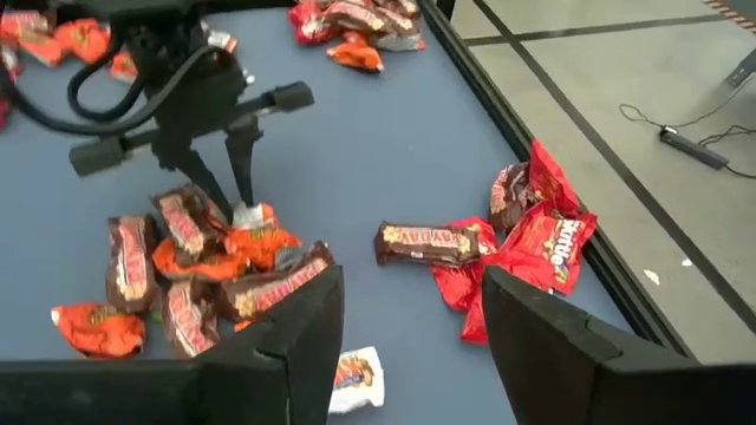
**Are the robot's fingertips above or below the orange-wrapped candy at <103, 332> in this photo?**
Above.

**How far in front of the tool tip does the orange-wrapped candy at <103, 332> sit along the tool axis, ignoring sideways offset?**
Approximately 125 mm.

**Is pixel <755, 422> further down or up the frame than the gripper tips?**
Down.

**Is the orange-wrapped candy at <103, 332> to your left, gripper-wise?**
Yes.

